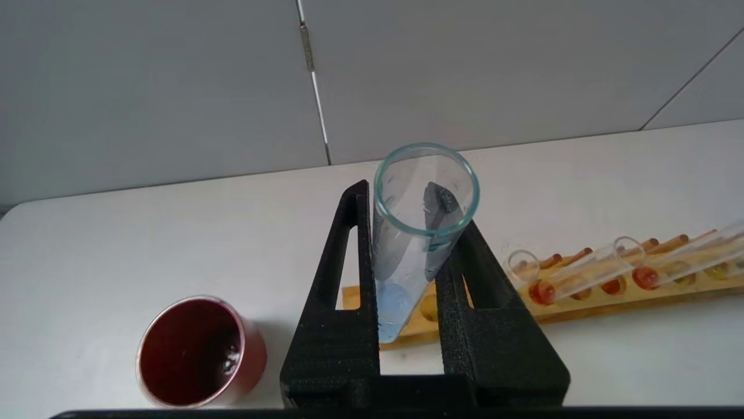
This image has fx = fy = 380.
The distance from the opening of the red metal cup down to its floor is 87mm.
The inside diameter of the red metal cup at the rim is 76mm.
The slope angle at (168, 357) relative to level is 86°.
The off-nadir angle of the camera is 27°.
